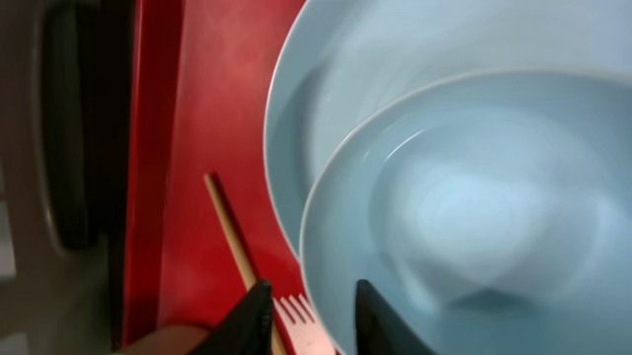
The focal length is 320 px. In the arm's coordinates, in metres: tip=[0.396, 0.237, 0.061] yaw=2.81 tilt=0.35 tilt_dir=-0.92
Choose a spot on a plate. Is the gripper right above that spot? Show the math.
Plate: at (369, 48)
Going straight down, the gripper lands at: (345, 232)
Error right in the picture ≈ 0.005 m
Error up in the picture ≈ 0.077 m
Picture right, in the arm's axes = (cos(yaw), sin(yaw)) = (cos(2.81), sin(2.81)) = (-0.946, 0.326)
Picture up, in the arm's axes = (-sin(yaw), cos(yaw)) = (-0.326, -0.946)
Move = error right * picture right + error up * picture up = 0.005 * (-0.946, 0.326) + 0.077 * (-0.326, -0.946) = (-0.030, -0.071) m
Goal = tip + move = (0.396, 0.237) + (-0.030, -0.071) = (0.366, 0.166) m
Distance to move = sqrt((-0.030)^2 + (-0.071)^2) = 0.077 m
Lined up (within 0.02 m)? 0.077 >= 0.02, so no
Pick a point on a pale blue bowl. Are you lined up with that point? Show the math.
Pale blue bowl: at (499, 267)
Going straight down, the gripper lands at: (345, 232)
Error right in the picture ≈ 0.064 m
Error up in the picture ≈ -0.014 m
Picture right, in the arm's axes = (cos(yaw), sin(yaw)) = (cos(2.81), sin(2.81)) = (-0.946, 0.326)
Picture up, in the arm's axes = (-sin(yaw), cos(yaw)) = (-0.326, -0.946)
Move = error right * picture right + error up * picture up = 0.064 * (-0.946, 0.326) + (-0.014) * (-0.326, -0.946) = (-0.056, 0.034) m
Goal = tip + move = (0.396, 0.237) + (-0.056, 0.034) = (0.340, 0.271) m
Distance to move = sqrt((-0.056)^2 + 0.034^2) = 0.066 m
Lined up (within 0.02 m)? 0.066 >= 0.02, so no
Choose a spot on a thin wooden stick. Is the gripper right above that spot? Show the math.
Thin wooden stick: at (231, 241)
Going straight down, the gripper lands at: (345, 232)
Error right in the picture ≈ -0.070 m
Error up in the picture ≈ -0.022 m
Picture right, in the arm's axes = (cos(yaw), sin(yaw)) = (cos(2.81), sin(2.81)) = (-0.946, 0.326)
Picture up, in the arm's axes = (-sin(yaw), cos(yaw)) = (-0.326, -0.946)
Move = error right * picture right + error up * picture up = -0.070 * (-0.946, 0.326) + (-0.022) * (-0.326, -0.946) = (0.073, -0.002) m
Goal = tip + move = (0.396, 0.237) + (0.073, -0.002) = (0.469, 0.235) m
Distance to move = sqrt(0.073^2 + (-0.002)^2) = 0.073 m
Lined up (within 0.02 m)? 0.073 >= 0.02, so no
